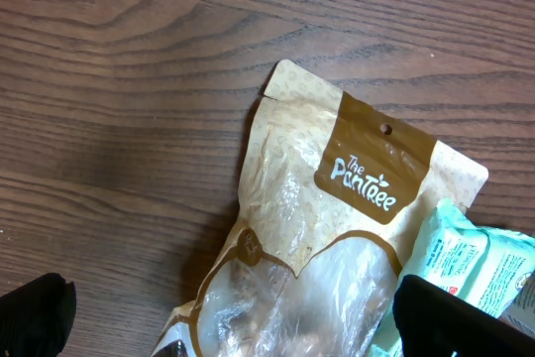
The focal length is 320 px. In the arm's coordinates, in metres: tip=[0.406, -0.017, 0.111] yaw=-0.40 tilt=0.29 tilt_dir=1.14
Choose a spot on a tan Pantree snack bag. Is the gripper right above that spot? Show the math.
Tan Pantree snack bag: pixel (348, 175)
Spot straight below the gripper: (220, 201)
Error right in the picture: about 0.072 m
Error up in the picture: about 0.023 m
Picture right, in the arm's axes = (cos(yaw), sin(yaw)) = (cos(-0.40), sin(-0.40)) = (0.921, -0.389)
Picture up, in the arm's axes = (-sin(yaw), cos(yaw)) = (0.389, 0.921)
Move = error right * picture right + error up * picture up = 0.072 * (0.921, -0.389) + 0.023 * (0.389, 0.921) = (0.075, -0.007) m
Target = tip + move = (0.406, -0.017) + (0.075, -0.007) = (0.481, -0.024) m
Distance to move = sqrt(0.075^2 + (-0.007)^2) = 0.075 m
Lined up (within 0.02 m)? 0.075 >= 0.02, so no
